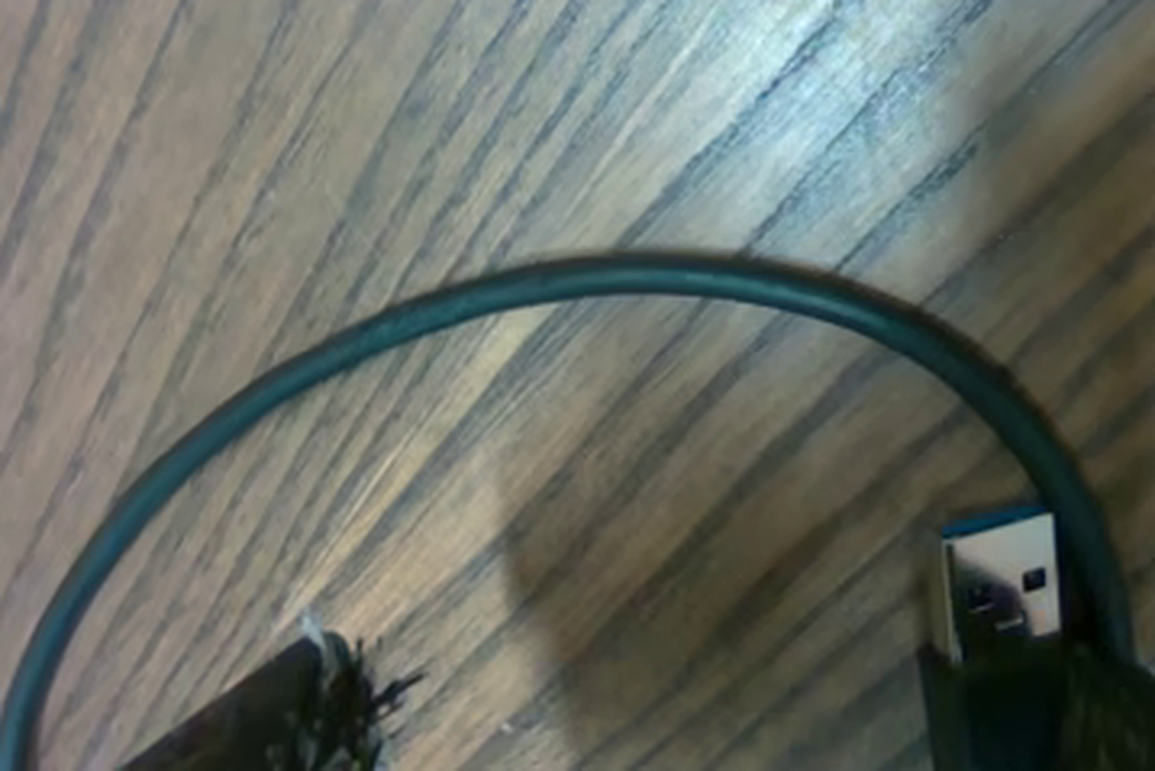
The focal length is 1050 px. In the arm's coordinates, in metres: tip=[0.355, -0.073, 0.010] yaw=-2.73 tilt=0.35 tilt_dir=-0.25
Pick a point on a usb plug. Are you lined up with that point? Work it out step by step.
Usb plug: at (1014, 579)
Where the gripper would land: (775, 592)
Gap right in the picture: about 0.025 m
Gap up in the picture: about 0.008 m
Picture right, in the arm's axes = (cos(yaw), sin(yaw)) = (cos(-2.73), sin(-2.73)) = (-0.916, -0.400)
Picture up, in the arm's axes = (-sin(yaw), cos(yaw)) = (0.400, -0.916)
Move = gap right * picture right + gap up * picture up = 0.025 * (-0.916, -0.400) + 0.008 * (0.400, -0.916) = (-0.020, -0.017) m
Goal = tip + move = (0.355, -0.073) + (-0.020, -0.017) = (0.335, -0.090) m
Distance to move = sqrt((-0.020)^2 + (-0.017)^2) = 0.026 m
Lined up (within 0.02 m)? 0.026 >= 0.02, so no
